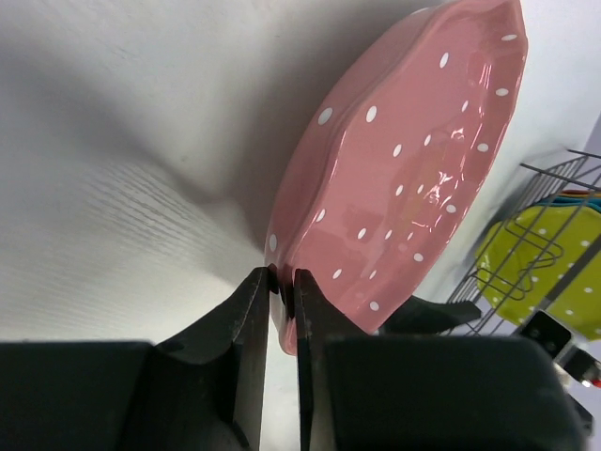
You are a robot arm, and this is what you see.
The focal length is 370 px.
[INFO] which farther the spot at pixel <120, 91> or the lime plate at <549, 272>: lime plate at <549, 272>
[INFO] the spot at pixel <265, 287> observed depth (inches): 5
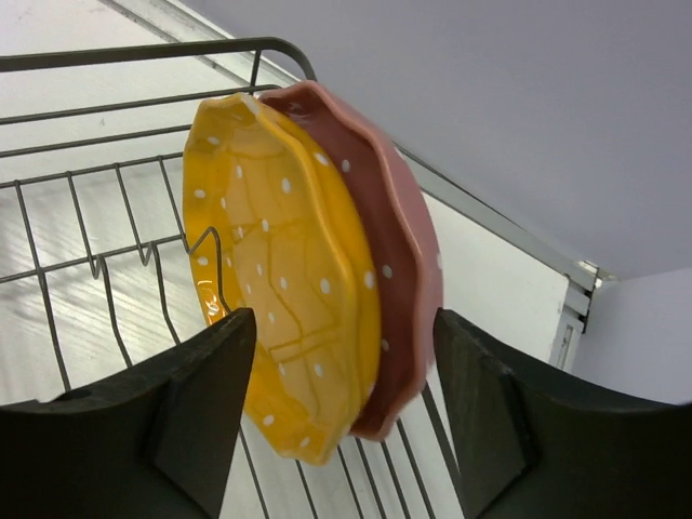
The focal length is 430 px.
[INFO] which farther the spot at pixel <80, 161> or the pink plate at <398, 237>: spot at pixel <80, 161>
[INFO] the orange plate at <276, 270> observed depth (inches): 8
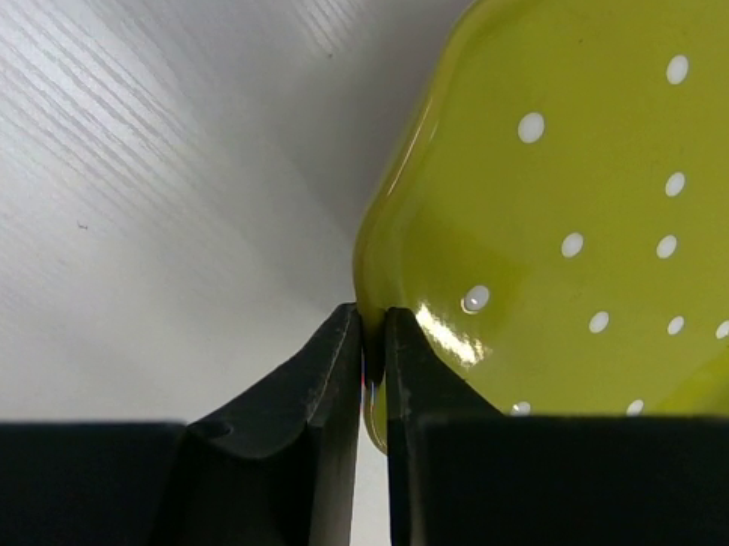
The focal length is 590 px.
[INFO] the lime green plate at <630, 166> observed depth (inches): 6
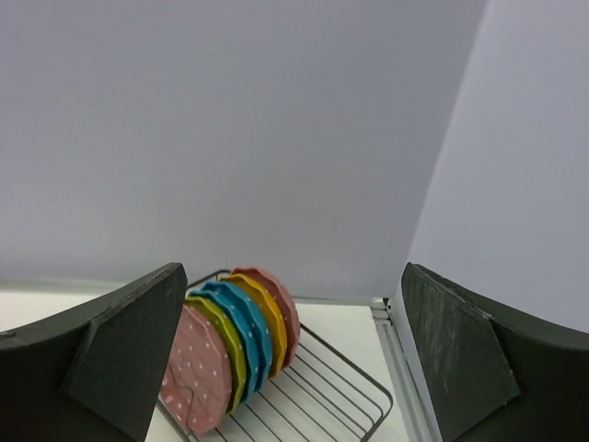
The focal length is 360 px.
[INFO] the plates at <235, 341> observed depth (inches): 20
